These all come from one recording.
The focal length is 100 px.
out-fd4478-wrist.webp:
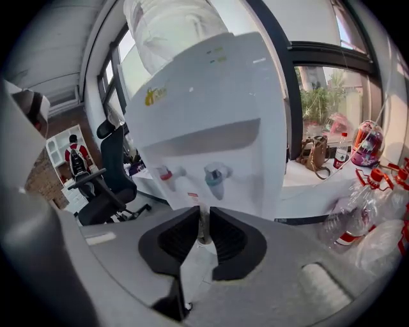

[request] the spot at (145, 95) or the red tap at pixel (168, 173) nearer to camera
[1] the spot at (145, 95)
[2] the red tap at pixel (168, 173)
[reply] 1
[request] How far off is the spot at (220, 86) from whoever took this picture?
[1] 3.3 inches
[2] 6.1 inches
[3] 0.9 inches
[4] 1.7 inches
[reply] 1
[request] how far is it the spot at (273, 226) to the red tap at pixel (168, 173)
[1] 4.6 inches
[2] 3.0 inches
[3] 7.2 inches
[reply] 3
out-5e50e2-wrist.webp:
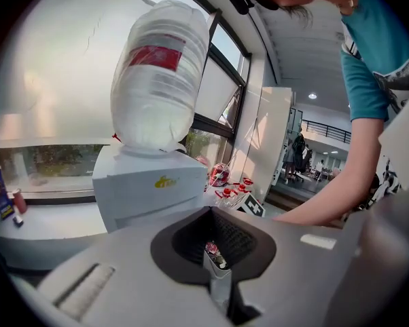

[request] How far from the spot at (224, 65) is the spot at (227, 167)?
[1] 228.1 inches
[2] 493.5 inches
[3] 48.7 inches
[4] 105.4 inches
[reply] 3
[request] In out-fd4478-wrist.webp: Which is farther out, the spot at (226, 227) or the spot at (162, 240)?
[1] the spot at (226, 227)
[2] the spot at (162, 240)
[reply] 1
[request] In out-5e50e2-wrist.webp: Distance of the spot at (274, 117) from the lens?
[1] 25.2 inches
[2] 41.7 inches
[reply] 2
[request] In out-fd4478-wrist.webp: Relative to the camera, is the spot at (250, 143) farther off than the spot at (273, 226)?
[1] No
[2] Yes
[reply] 2
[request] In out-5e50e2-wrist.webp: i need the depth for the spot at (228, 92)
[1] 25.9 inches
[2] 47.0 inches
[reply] 2
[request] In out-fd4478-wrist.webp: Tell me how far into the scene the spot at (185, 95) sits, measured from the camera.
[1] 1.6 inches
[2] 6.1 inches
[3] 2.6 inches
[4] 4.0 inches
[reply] 4
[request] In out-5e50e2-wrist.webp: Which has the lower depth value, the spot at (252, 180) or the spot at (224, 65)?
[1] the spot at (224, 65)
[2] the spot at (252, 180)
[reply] 1
